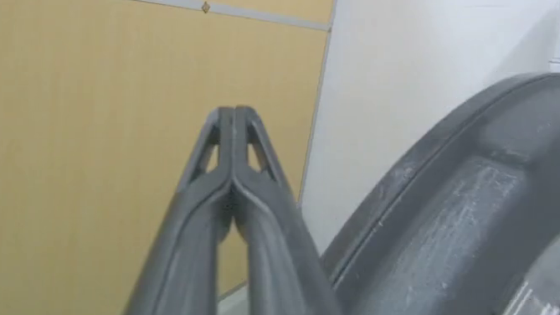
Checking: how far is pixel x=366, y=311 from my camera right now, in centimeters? 18.1 cm
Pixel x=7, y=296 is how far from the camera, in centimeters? 59.3 cm
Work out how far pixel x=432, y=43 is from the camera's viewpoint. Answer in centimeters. 98.0 cm
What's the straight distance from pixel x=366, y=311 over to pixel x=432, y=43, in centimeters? 92.6 cm
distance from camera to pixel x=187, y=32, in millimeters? 711 mm
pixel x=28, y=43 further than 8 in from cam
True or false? True
